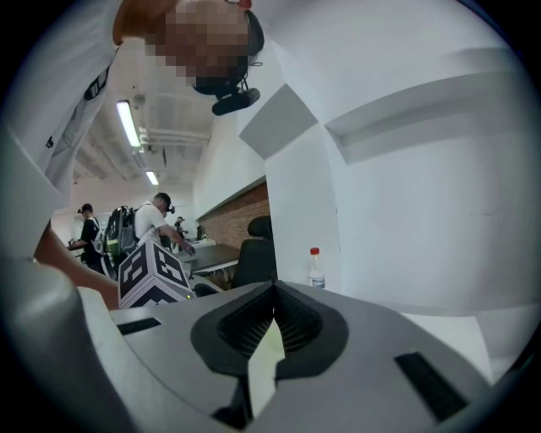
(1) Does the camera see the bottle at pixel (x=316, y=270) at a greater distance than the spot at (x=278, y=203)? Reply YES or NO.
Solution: NO.
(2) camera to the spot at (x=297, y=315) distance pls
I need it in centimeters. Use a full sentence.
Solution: From where the picture was taken, the spot at (x=297, y=315) is about 7.2 centimeters away.
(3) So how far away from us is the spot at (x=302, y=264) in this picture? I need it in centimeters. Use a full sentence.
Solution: The spot at (x=302, y=264) lies at roughly 53.8 centimeters from the camera.
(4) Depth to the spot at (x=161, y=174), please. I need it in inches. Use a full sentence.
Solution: The spot at (x=161, y=174) sits 116.4 inches from the camera.
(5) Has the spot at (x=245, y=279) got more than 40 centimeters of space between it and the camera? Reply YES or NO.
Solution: YES.
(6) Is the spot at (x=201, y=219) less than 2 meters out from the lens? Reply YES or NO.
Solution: NO.
